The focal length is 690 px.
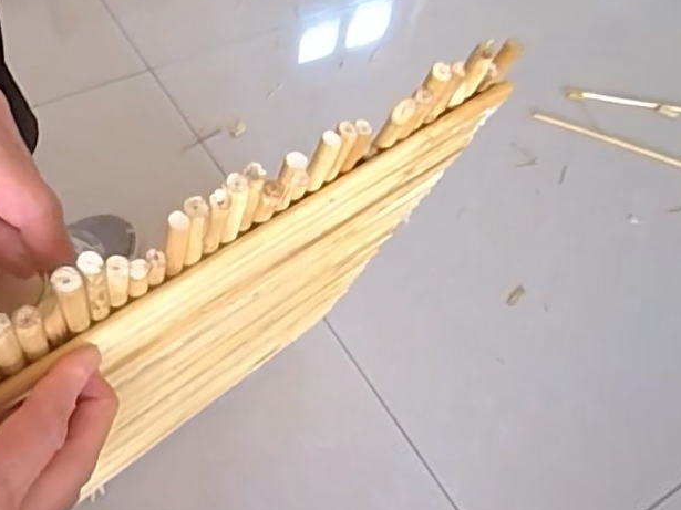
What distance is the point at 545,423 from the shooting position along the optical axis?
2.581 ft

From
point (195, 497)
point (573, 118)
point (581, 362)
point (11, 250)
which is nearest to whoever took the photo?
point (11, 250)

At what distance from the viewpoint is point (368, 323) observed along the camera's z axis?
2.589 ft

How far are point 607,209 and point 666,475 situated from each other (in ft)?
1.181

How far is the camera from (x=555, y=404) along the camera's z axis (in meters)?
0.802

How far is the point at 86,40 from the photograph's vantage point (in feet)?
7.355

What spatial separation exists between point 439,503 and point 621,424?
234 mm

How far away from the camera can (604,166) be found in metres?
1.034

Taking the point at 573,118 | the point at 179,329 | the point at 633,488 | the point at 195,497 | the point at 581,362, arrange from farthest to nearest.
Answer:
the point at 573,118, the point at 581,362, the point at 633,488, the point at 195,497, the point at 179,329

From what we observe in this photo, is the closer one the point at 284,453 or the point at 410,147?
the point at 410,147

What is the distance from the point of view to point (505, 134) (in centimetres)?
102.4

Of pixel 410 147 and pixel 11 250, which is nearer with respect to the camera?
pixel 11 250

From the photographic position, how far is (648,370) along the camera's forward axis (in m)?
0.845

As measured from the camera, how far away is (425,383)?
0.781 m

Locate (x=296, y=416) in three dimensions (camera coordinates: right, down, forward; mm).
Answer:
(-48, 171, 735)

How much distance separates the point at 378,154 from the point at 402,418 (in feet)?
1.503

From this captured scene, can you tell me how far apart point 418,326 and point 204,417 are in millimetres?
263

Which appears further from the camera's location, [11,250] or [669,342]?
[669,342]

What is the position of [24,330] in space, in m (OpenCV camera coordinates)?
(-0.114, 0.027, 0.241)

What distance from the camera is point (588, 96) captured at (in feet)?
3.610

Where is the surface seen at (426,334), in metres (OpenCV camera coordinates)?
(0.097, 0.091, 0.810)

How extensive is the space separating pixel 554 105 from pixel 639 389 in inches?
17.76

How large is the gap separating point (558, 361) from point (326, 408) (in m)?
0.282
